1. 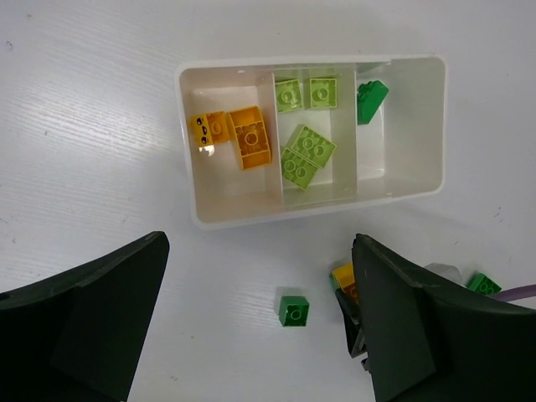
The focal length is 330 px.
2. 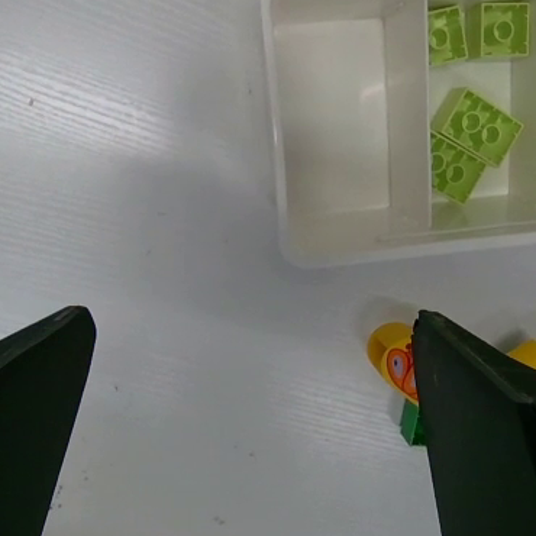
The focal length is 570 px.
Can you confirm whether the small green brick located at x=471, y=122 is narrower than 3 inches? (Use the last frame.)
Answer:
Yes
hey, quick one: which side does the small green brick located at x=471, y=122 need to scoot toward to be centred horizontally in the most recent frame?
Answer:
Left
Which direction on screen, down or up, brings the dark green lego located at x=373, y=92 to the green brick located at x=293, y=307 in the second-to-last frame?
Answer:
Down
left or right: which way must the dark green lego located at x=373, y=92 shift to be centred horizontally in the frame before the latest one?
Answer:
Left
